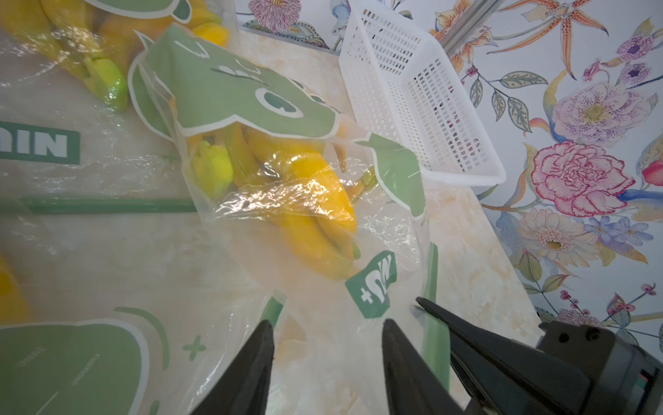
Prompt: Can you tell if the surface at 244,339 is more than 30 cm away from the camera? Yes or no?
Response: no

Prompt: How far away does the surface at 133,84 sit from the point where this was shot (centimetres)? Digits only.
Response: 22.1

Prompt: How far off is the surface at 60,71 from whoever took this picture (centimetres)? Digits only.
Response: 22.8

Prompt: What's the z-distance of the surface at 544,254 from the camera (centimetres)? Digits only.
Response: 53.8

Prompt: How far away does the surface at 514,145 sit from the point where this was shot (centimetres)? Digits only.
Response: 55.1

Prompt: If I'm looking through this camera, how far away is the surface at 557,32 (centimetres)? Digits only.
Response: 47.1

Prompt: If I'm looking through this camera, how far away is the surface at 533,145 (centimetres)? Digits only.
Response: 52.5

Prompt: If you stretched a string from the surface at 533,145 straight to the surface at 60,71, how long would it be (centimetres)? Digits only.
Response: 78.6

